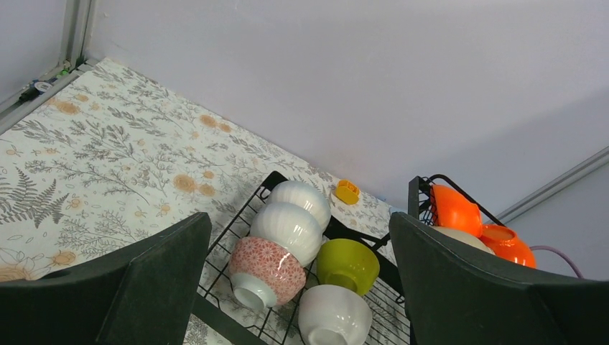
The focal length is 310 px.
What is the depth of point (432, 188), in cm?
43.3
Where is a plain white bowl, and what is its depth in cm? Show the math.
Location: (292, 192)
Edges: (276, 186), (330, 215)
Size in pixels = √((330 − 276)² + (215 − 186)²) = 61 px
True size ≈ 10.5 cm
Depth = focal length × true size ÷ size in pixels = 310 × 10.5 ÷ 61 = 53.4 cm
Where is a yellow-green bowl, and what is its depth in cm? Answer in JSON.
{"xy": [347, 261], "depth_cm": 50.8}
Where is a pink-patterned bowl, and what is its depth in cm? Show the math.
Location: (265, 269)
Edges: (231, 278), (299, 262)
Size in pixels = √((299 − 231)² + (278 − 262)²) = 70 px
True size ≈ 9.2 cm
Depth = focal length × true size ÷ size in pixels = 310 × 9.2 ÷ 70 = 40.7 cm
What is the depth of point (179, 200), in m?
0.513
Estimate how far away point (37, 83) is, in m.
0.547
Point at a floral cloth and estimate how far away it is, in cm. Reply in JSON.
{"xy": [123, 159], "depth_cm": 50.2}
